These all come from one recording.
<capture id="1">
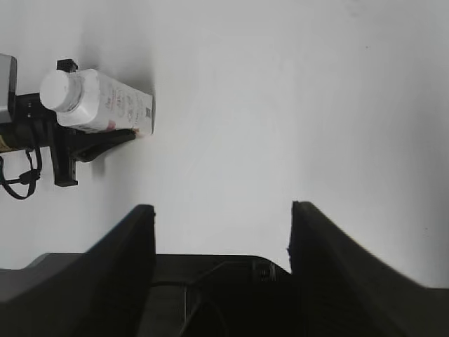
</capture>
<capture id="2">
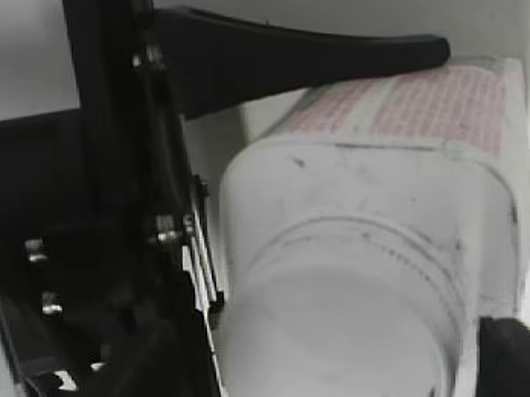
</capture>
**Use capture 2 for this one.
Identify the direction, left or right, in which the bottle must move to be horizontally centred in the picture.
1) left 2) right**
1

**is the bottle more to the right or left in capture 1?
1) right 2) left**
2

